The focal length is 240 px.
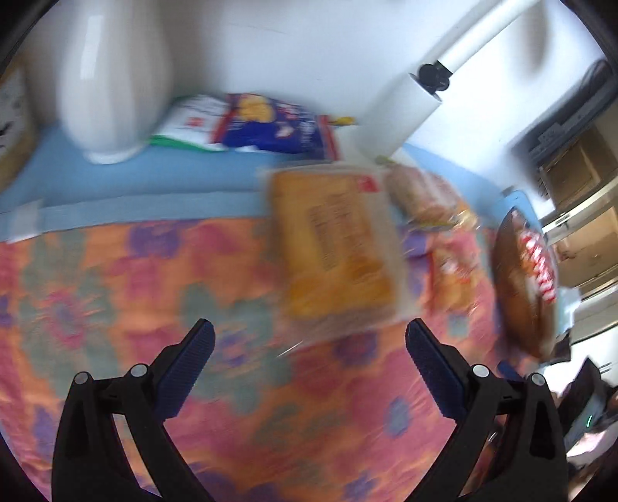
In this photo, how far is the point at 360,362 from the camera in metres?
0.155

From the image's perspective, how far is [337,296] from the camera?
145 millimetres

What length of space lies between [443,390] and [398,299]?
0.093 m

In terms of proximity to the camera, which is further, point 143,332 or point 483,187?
point 483,187

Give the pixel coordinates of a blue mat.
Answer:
(193, 170)

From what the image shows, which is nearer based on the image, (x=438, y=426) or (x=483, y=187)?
(x=438, y=426)

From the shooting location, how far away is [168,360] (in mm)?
69

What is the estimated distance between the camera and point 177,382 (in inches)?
2.63

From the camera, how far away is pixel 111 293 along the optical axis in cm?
10.3

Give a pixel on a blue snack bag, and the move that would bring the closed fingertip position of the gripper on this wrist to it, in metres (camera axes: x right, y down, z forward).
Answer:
(270, 124), offset (-0.031, -0.142, 0.042)

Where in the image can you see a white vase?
(112, 77)

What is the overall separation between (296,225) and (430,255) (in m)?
0.144

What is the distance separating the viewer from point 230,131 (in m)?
0.167

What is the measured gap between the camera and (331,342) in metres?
0.153

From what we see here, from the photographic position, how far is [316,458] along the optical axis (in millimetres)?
115

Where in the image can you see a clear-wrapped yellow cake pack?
(336, 243)

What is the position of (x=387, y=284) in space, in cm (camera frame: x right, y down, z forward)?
(5.4, 2.0, 15.7)

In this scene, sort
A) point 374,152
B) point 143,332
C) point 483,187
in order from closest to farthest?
point 143,332 < point 374,152 < point 483,187

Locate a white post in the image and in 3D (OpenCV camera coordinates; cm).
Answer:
(410,104), at (9.3, -13.9, 17.3)

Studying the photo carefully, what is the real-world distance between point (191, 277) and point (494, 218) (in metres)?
0.546

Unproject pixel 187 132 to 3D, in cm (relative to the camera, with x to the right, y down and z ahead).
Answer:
(-10.0, -10.1, 15.8)

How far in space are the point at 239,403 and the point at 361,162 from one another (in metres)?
0.233
